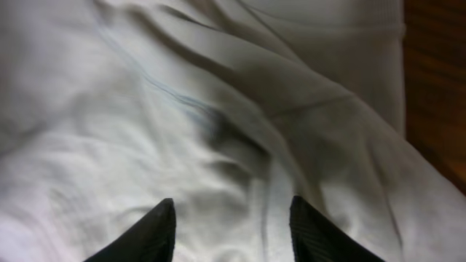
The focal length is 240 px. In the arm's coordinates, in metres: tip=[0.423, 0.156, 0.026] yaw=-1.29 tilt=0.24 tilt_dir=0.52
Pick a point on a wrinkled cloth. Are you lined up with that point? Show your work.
Wrinkled cloth: pixel (145, 131)
Where the gripper would land: (234, 184)
Error right in the picture ≈ -0.048 m
Error up in the picture ≈ 0.027 m
Picture right, in the arm's axes = (cos(yaw), sin(yaw)) = (cos(-1.29), sin(-1.29)) = (0.277, -0.961)
Picture up, in the arm's axes = (-sin(yaw), cos(yaw)) = (0.961, 0.277)
Move = error right × picture right + error up × picture up = -0.048 × (0.277, -0.961) + 0.027 × (0.961, 0.277) = (0.013, 0.054) m
New position = tip + move = (0.423, 0.156) + (0.013, 0.054) = (0.436, 0.210) m
Distance to move = √(0.013² + 0.054²) = 0.056 m
Lined up (within 0.02 m)? 0.056 ≥ 0.02, so no
